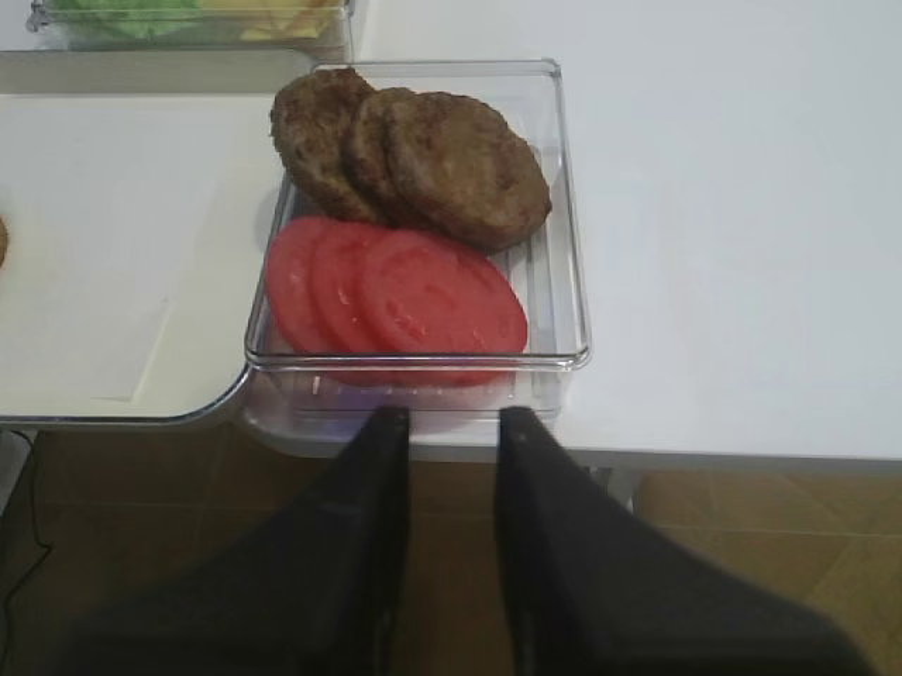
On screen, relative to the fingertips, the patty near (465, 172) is higher.
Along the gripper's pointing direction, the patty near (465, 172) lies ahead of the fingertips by 8.8in.
